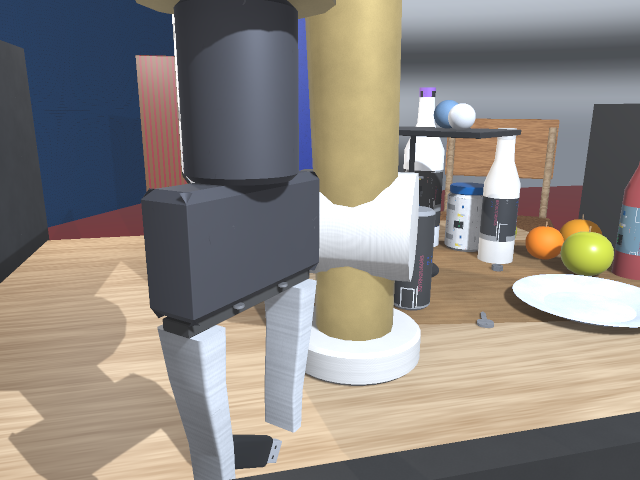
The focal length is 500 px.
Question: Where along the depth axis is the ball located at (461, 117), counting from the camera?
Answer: approximately 66.8 centimeters

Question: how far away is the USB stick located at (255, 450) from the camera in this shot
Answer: approximately 26.1 centimeters

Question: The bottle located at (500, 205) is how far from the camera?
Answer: approximately 85.1 centimeters

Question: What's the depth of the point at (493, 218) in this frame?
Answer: approximately 86.1 centimeters

